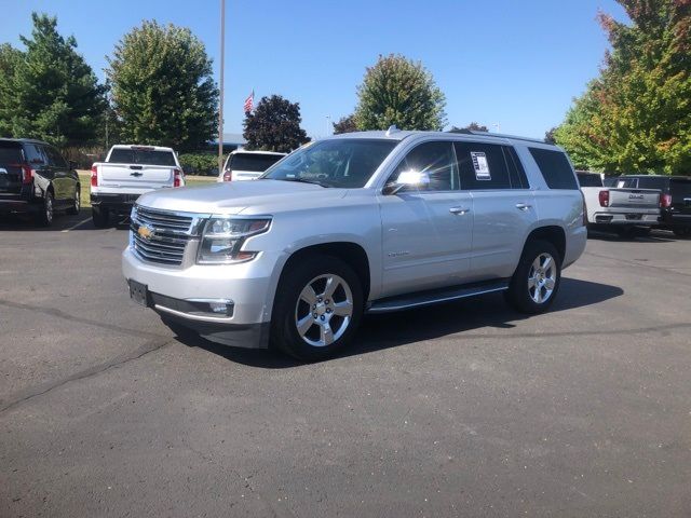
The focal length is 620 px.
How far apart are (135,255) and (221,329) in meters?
1.19

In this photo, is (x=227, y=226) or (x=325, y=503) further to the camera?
(x=227, y=226)

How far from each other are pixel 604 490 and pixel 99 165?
37.8 ft

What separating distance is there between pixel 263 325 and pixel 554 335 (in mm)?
3161

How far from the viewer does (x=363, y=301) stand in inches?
210

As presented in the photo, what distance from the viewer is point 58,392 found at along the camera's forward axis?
4.29 m

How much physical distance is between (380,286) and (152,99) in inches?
1038

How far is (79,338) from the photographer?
18.0ft

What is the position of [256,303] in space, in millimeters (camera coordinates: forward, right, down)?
(4523, -646, 325)

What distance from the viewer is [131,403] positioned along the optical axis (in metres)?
4.14

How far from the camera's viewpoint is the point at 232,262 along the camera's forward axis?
4520 mm

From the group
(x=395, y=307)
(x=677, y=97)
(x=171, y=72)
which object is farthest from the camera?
(x=171, y=72)

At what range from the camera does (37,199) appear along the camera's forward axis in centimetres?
1251

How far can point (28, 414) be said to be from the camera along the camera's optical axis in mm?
3910

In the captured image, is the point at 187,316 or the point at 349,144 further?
the point at 349,144

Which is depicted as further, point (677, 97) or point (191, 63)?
point (191, 63)

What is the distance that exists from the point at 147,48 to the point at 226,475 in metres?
28.8

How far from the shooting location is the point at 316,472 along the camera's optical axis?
3.37 m

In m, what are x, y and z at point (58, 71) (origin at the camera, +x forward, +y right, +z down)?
(34.16, -15.71, -10.26)

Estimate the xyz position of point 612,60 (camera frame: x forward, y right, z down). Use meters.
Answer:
(25.28, 10.84, -8.04)

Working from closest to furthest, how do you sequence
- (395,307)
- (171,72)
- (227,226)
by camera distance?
(227,226)
(395,307)
(171,72)

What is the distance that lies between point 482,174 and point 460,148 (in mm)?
361

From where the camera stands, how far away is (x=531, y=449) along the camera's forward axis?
3736 mm
